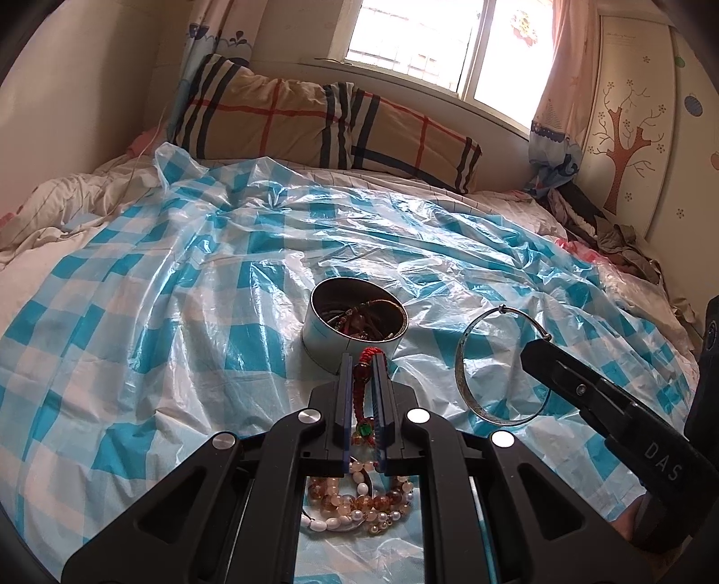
Query: Quick one: depth of the spot at x=184, y=348? Roughly is fine. Reply in plain English.
Result: Along the camera's viewing axis, the spot at x=184, y=348 is 21 centimeters out.
Query: Range to the spot at x=214, y=197? Roughly is fine. Reply in plain English.
Result: Looking through the camera, the spot at x=214, y=197 is about 55 centimeters away.
Query: distance from camera to the spot at x=264, y=438? Roughly is fine. Reply in plain English.
Result: The distance between the camera and the spot at x=264, y=438 comes out to 7 centimeters.
Query: Which one's further back, the spot at x=501, y=96 or the spot at x=361, y=126? Reply in plain English.
Result: Of the spot at x=501, y=96 and the spot at x=361, y=126, the one farther from the camera is the spot at x=501, y=96.
Query: Would you say the spot at x=543, y=253 sits under 40 centimeters away from the camera? Yes or no?
Result: No
